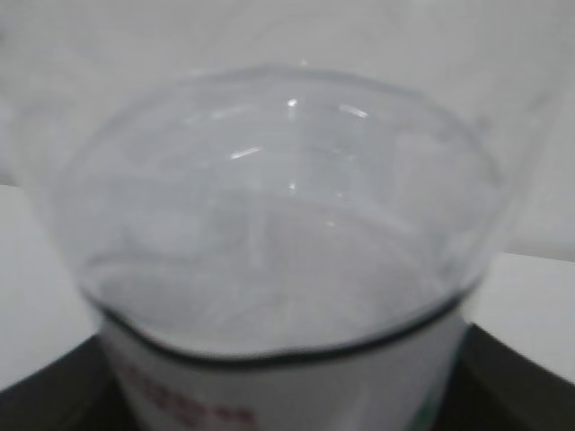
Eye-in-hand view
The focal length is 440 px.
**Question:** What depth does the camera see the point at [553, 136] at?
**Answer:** 0.298m

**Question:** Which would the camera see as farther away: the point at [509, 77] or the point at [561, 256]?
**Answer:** the point at [561, 256]

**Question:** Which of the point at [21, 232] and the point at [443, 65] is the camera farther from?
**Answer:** the point at [21, 232]

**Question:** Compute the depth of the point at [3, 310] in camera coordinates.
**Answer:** 0.274m

